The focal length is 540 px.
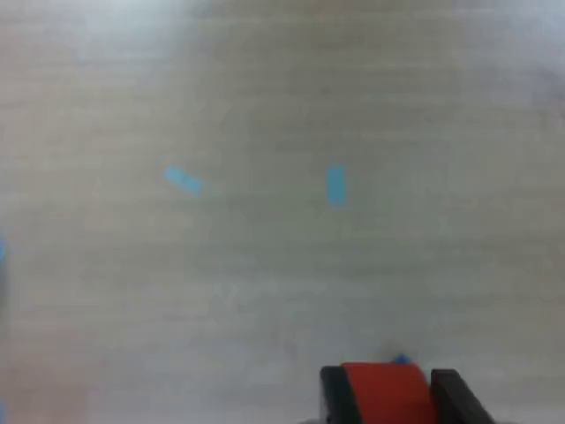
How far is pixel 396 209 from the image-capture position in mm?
330

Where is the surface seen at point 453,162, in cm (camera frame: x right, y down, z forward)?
(10.2, -3.0, 32.1)

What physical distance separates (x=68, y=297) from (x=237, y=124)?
15.7 centimetres

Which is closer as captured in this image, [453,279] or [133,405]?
[453,279]

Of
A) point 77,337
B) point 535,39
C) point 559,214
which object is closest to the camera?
point 535,39

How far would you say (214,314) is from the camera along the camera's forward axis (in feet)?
1.158

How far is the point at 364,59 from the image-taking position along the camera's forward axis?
11.87 inches

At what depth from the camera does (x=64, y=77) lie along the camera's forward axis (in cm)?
30.4

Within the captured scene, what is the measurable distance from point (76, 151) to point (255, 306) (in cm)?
14.5

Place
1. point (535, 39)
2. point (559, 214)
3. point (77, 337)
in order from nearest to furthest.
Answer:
point (535, 39) < point (559, 214) < point (77, 337)

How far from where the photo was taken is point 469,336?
0.360 metres

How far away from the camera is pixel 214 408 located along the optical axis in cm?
37.7

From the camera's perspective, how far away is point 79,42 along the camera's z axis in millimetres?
298

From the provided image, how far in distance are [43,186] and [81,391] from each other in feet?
0.477

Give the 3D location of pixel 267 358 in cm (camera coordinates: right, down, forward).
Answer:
(-0.9, 9.7, 36.4)

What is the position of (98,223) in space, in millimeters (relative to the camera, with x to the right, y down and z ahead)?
(-112, 6, 332)

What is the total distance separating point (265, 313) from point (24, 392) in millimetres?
175

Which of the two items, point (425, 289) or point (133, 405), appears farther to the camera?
point (133, 405)

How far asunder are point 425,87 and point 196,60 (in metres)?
0.130

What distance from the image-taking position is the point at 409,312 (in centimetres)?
35.4

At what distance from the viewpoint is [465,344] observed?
0.362m

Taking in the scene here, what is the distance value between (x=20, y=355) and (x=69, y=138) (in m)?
0.154
